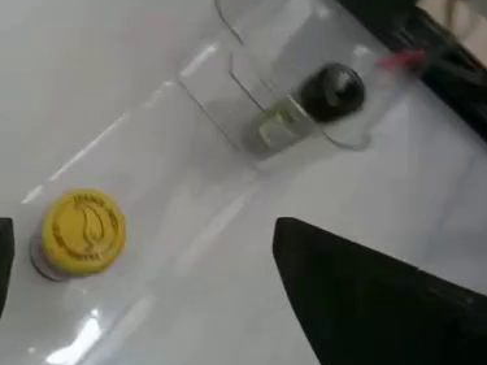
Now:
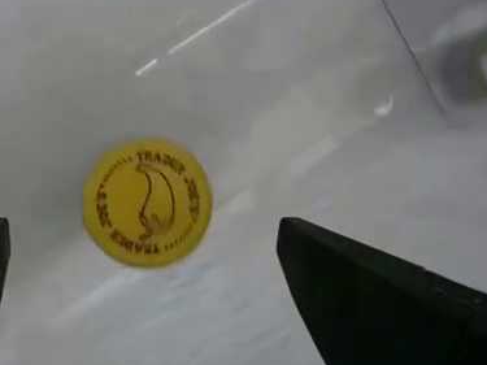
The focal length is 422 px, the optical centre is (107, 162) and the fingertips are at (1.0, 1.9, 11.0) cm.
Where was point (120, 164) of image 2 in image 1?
[63, 206]
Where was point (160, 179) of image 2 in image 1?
[90, 211]
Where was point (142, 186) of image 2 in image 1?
[80, 217]
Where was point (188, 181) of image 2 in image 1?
[108, 210]
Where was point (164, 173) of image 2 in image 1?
[92, 207]
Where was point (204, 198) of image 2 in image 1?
[119, 220]
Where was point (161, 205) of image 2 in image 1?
[94, 226]
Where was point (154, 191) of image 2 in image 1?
[88, 218]
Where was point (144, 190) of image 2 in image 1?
[82, 219]
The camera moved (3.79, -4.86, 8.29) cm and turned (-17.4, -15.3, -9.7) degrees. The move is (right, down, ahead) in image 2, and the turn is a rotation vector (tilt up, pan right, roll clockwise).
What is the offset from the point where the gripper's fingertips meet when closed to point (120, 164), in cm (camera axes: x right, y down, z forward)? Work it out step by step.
In image 1: (63, 206)
Lens distortion: small
With the camera's turn undone = (63, 206) rotated by (17.4, 15.3, 9.7) degrees = (181, 78)
Parallax in y = 78 − 164 = -86 px
Pixels from centre = 78 − 162 = -84 px
Depth = (focal length × move down − pixels from centre × move ahead) / parallax = (422 × (-4.86) − (-84) × 8.29) / (-86) = (-2050.92 − (-696.36)) / (-86) = -1354.56 / (-86) = 15.8 cm
Right of the camera = (x − centre x) × depth / focal length = (120 − 107) × 15.8 / 422 = 0.5 cm
Down from the camera = (y − centre y) × depth / focal length = (164 − 162) × 15.8 / 422 = 0.1 cm
Offset = (right, down, depth) − fingertips = (0.5, 0.1, 15.8) − (1.0, 1.9, 11.0) = (-0.5, -1.8, 4.8) cm
Between the fingers? no
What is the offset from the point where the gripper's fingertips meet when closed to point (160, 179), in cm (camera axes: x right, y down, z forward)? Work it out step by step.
In image 1: (90, 211)
Lens distortion: small
With the camera's turn undone = (90, 211) rotated by (17.4, 15.3, 9.7) degrees = (208, 87)
Parallax in y = 87 − 179 = -92 px
Pixels from centre = 87 − 162 = -75 px
Depth = (focal length × move down − pixels from centre × move ahead) / parallax = (422 × (-4.86) − (-75) × 8.29) / (-92) = (-2050.92 − (-621.75)) / (-92) = -1429.17 / (-92) = 15.5 cm
Right of the camera = (x − centre x) × depth / focal length = (160 − 107) × 15.5 / 422 = 1.9 cm
Down from the camera = (y − centre y) × depth / focal length = (179 − 162) × 15.5 / 422 = 0.6 cm
Offset = (right, down, depth) − fingertips = (1.9, 0.6, 15.5) − (1.0, 1.9, 11.0) = (0.9, -1.3, 4.5) cm
Between the fingers? no
